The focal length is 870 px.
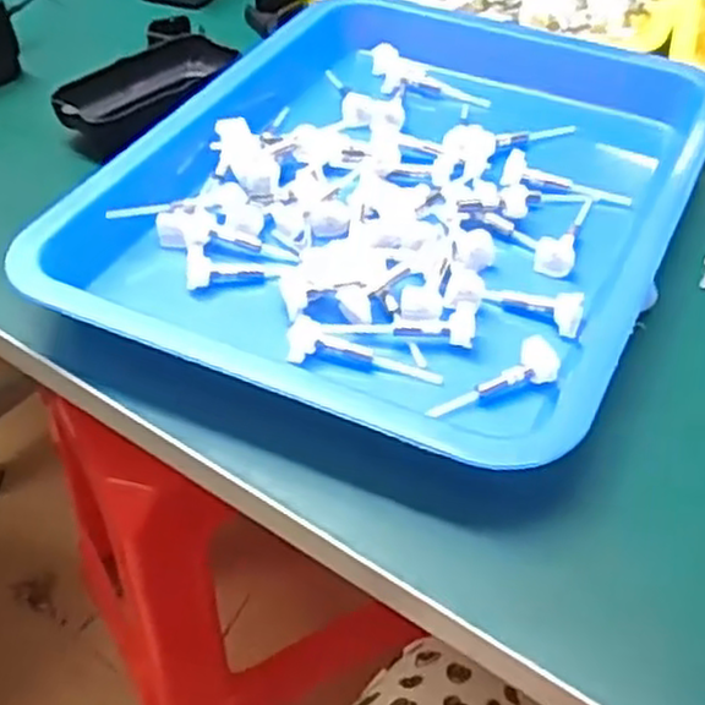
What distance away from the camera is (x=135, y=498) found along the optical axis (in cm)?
67.1

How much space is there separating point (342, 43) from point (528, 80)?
0.118 meters

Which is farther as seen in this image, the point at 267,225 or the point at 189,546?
the point at 189,546

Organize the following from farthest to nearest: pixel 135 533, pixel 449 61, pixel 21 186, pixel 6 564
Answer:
pixel 6 564 → pixel 135 533 → pixel 449 61 → pixel 21 186

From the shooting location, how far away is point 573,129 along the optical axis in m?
0.498

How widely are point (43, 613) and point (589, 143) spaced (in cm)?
93.0

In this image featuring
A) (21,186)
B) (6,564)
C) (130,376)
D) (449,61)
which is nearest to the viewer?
(130,376)

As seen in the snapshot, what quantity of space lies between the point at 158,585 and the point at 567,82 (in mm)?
490

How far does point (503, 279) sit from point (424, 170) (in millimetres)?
83

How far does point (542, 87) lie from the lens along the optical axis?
0.539 meters

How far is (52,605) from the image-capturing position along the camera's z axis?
112.0 cm

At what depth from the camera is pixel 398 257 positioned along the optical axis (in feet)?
1.341

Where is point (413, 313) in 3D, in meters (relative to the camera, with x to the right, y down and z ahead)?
(0.027, -0.017, 0.391)

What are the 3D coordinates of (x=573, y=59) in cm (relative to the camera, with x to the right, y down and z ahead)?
(13.6, -17.9, 53.8)

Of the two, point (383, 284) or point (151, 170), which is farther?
point (151, 170)

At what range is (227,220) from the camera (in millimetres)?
437

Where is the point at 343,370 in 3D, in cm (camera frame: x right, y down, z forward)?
(-0.4, 0.8, 37.6)

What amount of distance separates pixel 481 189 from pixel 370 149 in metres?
0.065

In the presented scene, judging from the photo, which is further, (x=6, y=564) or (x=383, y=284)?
(x=6, y=564)

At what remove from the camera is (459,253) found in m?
0.415

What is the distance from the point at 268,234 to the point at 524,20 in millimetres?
256

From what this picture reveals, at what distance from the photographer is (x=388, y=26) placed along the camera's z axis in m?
0.561

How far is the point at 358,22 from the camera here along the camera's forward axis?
560mm
